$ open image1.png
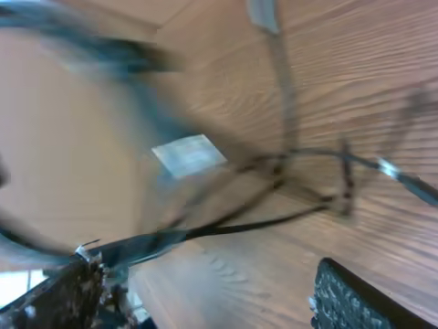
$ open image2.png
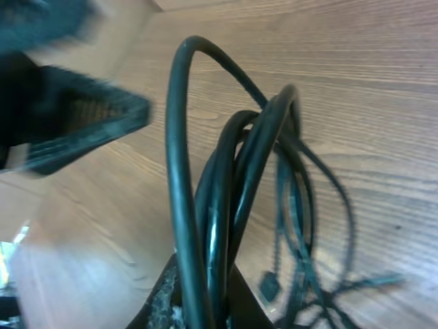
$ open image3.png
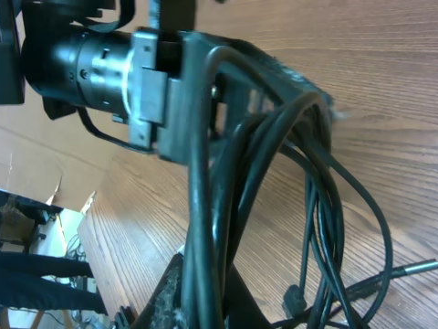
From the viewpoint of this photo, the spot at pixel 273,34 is 0.588 m away.
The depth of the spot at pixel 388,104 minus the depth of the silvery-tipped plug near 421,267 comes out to 0.085 m.
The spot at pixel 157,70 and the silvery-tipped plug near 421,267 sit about 0.307 m from each other.
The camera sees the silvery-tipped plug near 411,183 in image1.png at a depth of 0.265 m.
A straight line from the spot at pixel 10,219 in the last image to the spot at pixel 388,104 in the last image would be 3.596 m long.
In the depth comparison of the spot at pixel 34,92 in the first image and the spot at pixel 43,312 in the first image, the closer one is the spot at pixel 43,312 in the first image.
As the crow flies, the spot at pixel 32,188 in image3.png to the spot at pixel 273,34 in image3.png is 0.694 m.
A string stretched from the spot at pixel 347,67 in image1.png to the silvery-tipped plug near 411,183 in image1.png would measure 0.139 m.
